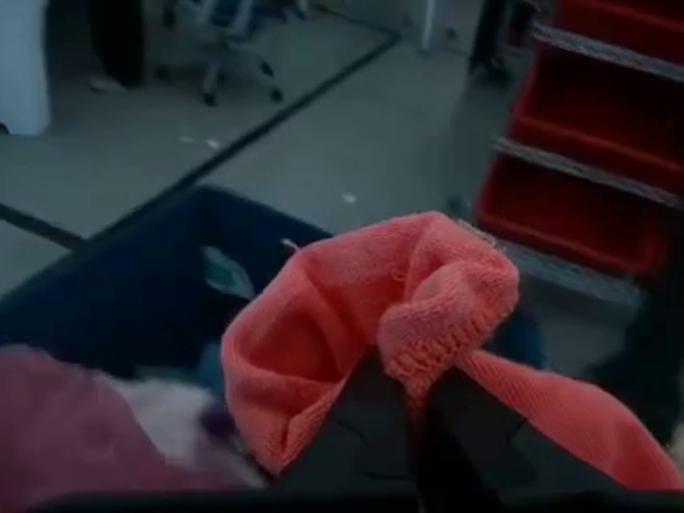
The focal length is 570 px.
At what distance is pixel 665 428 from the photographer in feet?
1.41

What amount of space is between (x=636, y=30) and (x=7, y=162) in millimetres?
2278

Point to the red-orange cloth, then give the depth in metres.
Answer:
[411, 352], 0.092 metres

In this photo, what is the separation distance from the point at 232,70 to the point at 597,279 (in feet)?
8.04

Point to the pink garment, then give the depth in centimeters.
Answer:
(30, 456), 18.0 centimeters

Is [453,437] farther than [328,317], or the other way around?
[328,317]

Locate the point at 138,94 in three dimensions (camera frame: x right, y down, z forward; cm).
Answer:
(-103.7, -82.5, 294.8)

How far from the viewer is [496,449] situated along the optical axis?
0.215ft

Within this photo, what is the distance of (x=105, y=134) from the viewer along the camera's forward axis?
259.6 centimetres

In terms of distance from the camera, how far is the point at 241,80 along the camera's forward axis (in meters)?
3.28

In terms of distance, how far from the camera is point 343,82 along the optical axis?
3.56 m

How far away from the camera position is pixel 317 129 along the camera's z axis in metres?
2.95

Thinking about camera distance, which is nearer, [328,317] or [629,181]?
[328,317]

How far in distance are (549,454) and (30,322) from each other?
0.31 m

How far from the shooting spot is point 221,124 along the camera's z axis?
2.84 meters

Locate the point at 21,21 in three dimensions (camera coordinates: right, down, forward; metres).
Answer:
(-1.190, -0.873, 2.164)

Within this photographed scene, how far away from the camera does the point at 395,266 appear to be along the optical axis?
0.12 metres

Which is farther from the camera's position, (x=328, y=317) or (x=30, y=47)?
(x=30, y=47)

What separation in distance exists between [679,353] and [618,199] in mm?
1526
